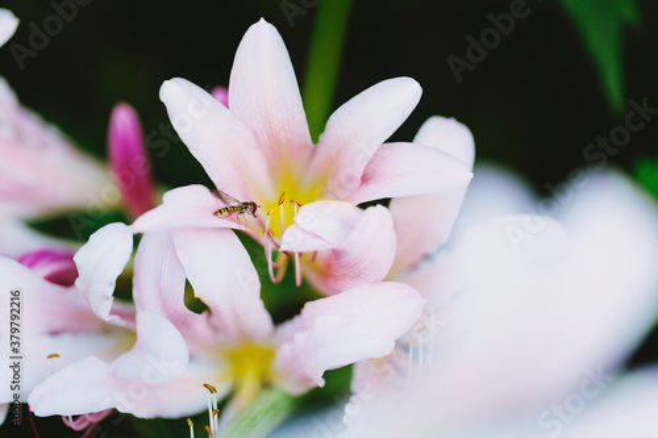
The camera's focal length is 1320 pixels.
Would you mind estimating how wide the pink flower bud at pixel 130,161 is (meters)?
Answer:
0.010 m
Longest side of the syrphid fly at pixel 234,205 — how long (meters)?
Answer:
0.010 m
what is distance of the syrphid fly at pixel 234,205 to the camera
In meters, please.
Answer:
0.304 m
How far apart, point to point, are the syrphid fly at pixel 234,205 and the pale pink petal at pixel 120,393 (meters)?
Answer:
0.050 m
